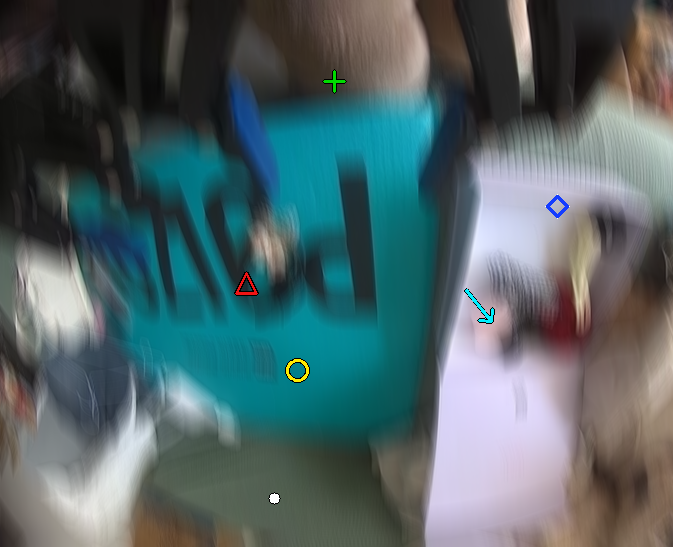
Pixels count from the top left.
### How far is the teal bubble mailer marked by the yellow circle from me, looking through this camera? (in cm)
43.2

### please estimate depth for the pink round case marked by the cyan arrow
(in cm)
29.3

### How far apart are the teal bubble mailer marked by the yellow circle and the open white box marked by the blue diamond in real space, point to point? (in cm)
42.7

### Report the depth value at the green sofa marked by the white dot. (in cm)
52.6

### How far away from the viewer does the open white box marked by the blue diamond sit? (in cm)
21.9

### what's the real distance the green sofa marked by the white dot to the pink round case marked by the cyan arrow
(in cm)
65.5

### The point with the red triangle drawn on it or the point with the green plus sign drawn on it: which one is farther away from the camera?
point with the red triangle drawn on it

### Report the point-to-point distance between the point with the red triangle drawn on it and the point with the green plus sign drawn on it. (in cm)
25.0

